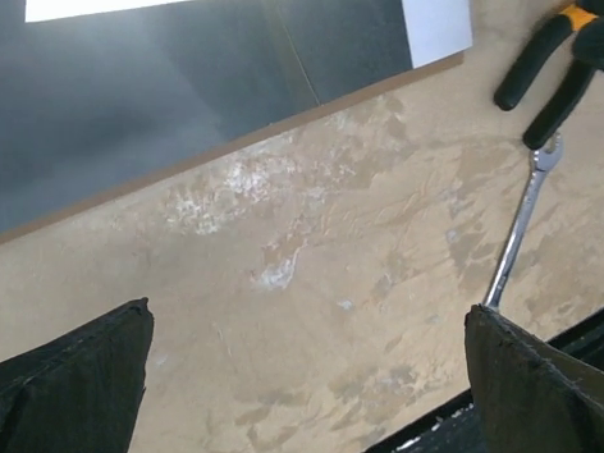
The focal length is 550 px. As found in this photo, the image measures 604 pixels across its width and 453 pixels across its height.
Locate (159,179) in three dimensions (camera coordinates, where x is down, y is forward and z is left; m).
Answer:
(-0.018, 0.219, 0.055)

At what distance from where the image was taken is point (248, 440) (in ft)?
0.940

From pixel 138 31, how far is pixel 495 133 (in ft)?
0.650

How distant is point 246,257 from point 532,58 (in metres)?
0.184

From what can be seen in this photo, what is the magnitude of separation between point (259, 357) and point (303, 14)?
0.159m

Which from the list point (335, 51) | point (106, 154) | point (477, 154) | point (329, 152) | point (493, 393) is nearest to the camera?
point (493, 393)

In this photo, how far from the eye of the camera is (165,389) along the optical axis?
253mm

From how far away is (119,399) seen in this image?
0.416 ft

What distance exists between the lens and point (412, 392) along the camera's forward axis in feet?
1.117

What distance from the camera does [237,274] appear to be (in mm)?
251

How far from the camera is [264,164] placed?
0.239 m

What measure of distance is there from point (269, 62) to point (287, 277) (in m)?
0.100

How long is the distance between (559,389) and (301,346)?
206 millimetres

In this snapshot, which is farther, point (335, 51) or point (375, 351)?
point (375, 351)

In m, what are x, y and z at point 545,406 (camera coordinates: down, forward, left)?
(0.030, 0.089, -0.041)

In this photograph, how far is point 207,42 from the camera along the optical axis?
20.8 centimetres

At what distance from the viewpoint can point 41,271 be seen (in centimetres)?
21.0

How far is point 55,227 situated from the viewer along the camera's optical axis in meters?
0.206

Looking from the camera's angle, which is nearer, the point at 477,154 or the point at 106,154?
the point at 106,154

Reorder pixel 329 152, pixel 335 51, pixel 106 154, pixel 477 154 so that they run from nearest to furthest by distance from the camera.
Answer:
pixel 106 154
pixel 335 51
pixel 329 152
pixel 477 154

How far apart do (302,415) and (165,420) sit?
0.077 m

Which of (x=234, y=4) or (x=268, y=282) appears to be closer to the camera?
(x=234, y=4)

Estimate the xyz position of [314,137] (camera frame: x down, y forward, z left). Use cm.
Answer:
(-4.0, 24.7, -0.6)
